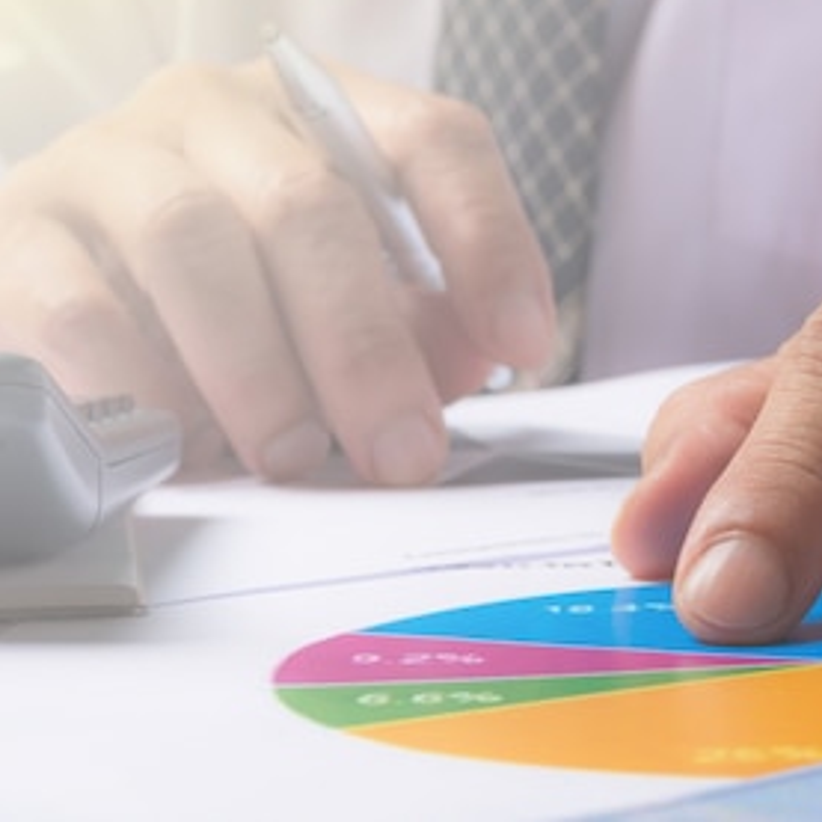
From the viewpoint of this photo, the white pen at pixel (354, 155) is 0.536 m away.
